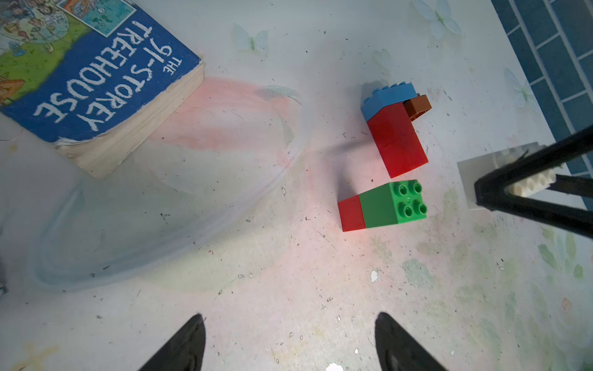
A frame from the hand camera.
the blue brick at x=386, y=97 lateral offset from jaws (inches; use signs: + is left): -5
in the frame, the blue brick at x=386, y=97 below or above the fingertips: above
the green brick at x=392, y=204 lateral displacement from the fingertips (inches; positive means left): -3
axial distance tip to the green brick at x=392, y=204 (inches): 3
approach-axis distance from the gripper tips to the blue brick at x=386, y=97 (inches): 8
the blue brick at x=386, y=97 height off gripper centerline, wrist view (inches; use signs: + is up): 3
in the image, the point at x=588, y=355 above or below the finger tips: below
